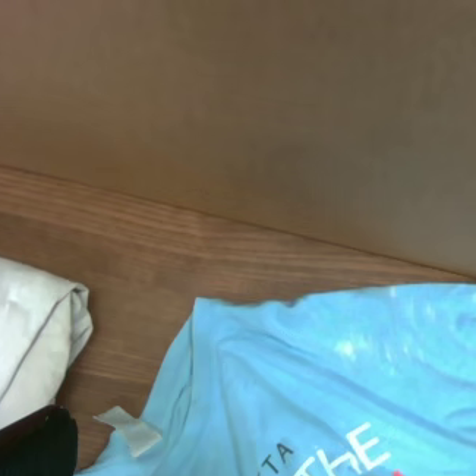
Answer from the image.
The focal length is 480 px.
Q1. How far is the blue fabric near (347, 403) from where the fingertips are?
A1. Distance is 12.8 inches.

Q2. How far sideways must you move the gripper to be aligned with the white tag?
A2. 5.0 inches left or so.

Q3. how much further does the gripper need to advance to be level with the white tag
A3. Close to 8.1 inches.

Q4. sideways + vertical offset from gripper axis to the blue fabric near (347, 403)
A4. Go 1.4 inches right and 8.4 inches down.

